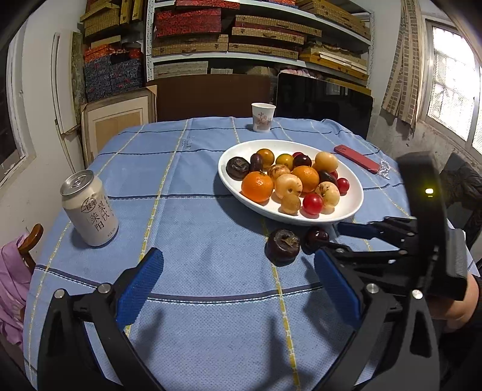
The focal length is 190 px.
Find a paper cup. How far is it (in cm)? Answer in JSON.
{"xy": [263, 117], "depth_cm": 49.7}
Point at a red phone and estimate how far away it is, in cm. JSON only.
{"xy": [357, 158], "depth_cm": 43.9}
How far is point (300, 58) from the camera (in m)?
1.10
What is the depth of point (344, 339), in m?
0.12
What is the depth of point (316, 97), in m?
1.18
